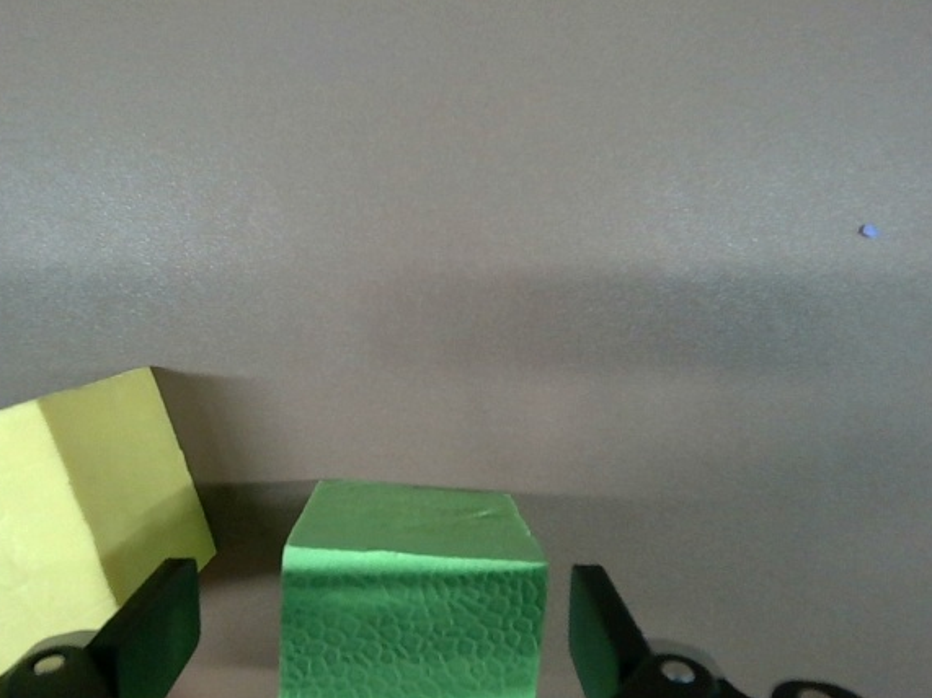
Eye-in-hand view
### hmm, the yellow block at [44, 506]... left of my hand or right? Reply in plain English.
Looks like left.

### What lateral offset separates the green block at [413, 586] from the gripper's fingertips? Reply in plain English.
That's 0.8 centimetres right.

